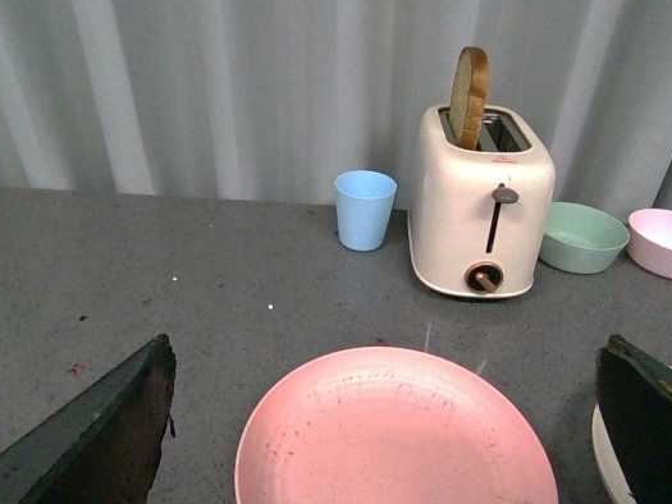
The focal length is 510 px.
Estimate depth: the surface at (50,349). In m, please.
0.490 metres.
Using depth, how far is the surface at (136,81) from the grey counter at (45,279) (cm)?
29.1 centimetres.
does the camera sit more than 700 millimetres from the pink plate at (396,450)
No.
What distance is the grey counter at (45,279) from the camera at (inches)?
23.1 inches.
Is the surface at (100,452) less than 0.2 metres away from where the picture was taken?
Yes.
